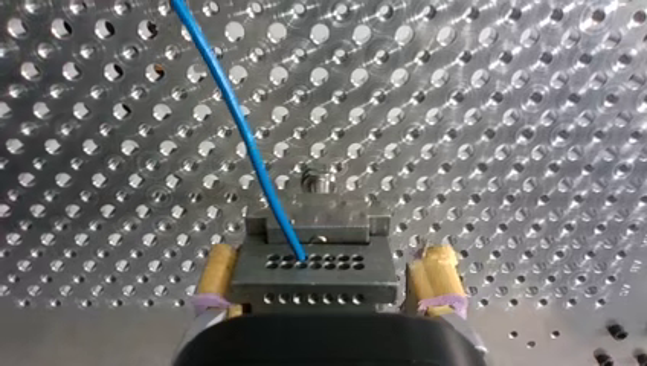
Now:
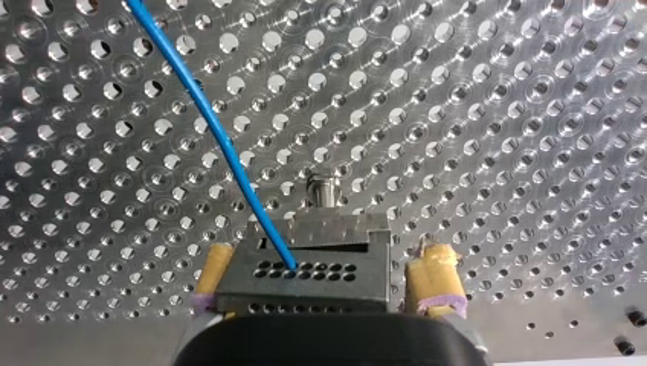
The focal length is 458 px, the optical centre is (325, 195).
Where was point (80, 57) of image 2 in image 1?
[83, 35]
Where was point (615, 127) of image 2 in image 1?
[605, 140]
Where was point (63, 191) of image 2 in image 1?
[54, 171]
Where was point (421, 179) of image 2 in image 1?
[415, 180]
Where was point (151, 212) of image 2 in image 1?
[143, 199]
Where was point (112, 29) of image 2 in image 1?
[117, 10]
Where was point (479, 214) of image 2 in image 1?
[470, 219]
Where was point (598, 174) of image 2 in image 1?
[587, 186]
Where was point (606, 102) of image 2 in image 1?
[598, 116]
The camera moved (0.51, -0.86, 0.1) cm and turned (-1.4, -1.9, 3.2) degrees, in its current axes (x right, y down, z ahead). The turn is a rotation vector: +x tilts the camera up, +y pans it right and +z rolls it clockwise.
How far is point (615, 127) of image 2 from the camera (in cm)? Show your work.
In image 1: (605, 140)
Lens distortion: small
Corrected for the turn = (605, 140) rotated by (1.4, 1.9, -3.2) degrees = (623, 111)
Disparity in y = 111 − 127 = -16 px
Pixels from centre = 111 − 195 = -84 px
Depth = (focal length × move down − pixels from centre × move ahead) / disparity = (458 × (-0.86) − (-84) × 0.1) / (-16) = (-393.88 − (-8.4)) / (-16) = -385.48 / (-16) = 24.1 cm
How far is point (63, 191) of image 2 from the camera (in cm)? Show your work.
In image 1: (54, 171)
Lens distortion: small
Corrected for the turn = (54, 171) rotated by (1.4, 1.9, -3.2) degrees = (73, 175)
Disparity in y = 175 − 191 = -16 px
Pixels from centre = 175 − 195 = -20 px
Depth = (focal length × move down − pixels from centre × move ahead) / disparity = (458 × (-0.86) − (-20) × 0.1) / (-16) = (-393.88 − (-2)) / (-16) = -391.88 / (-16) = 24.5 cm
